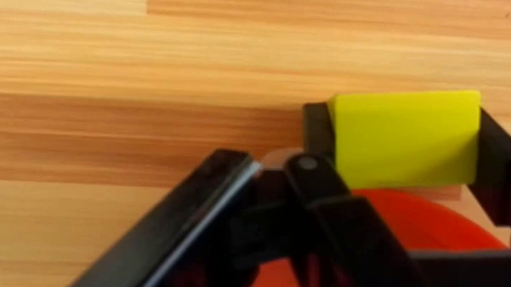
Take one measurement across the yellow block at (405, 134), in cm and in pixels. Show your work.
Physical span ≈ 2.8 cm
Edge pixels: (404, 93), (407, 187)
Span in pixels = sqrt((407 - 404)^2 + (187 - 93)^2) = 94 px
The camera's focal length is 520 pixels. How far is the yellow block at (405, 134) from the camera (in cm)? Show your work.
Distance from the camera = focal length * physical span / span in pixels = 520 * 2.8 / 94 = 15.5 cm
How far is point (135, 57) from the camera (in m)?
0.186
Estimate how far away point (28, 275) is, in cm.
19.4
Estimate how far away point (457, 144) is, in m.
0.151
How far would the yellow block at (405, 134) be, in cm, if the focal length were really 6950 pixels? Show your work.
Distance from the camera = focal length * physical span / span in pixels = 6950 * 2.8 / 94 = 207.0 cm
